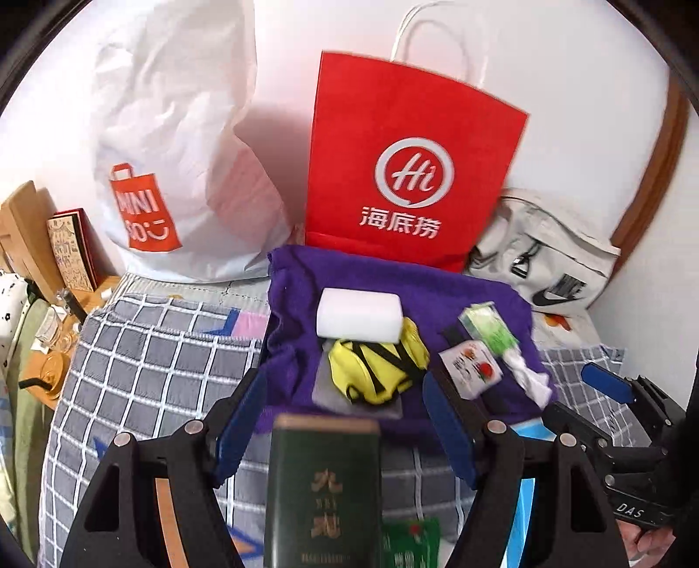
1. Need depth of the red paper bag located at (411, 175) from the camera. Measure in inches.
10.2 inches.
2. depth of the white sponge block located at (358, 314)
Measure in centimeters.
25.0 centimeters.
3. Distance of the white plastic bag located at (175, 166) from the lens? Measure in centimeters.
16.5 centimeters.
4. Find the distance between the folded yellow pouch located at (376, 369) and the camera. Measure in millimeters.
252 millimeters.
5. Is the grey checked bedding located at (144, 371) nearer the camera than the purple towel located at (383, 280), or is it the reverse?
The grey checked bedding.
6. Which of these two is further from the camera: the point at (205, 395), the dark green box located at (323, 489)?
The point at (205, 395).
